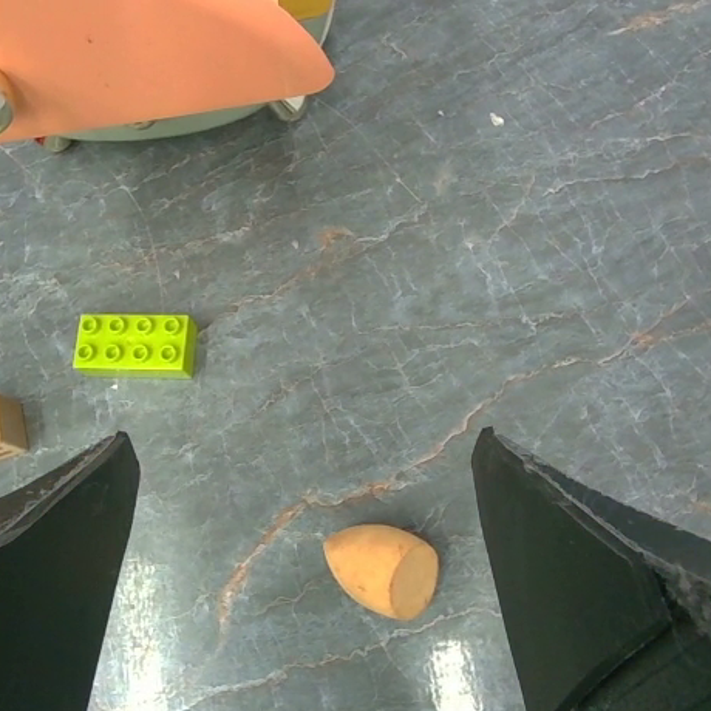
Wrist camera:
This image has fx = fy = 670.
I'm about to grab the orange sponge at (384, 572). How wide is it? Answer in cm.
3.9 cm

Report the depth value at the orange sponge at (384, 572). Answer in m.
Estimated at 0.299 m.

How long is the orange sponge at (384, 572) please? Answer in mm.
Around 56 mm long.

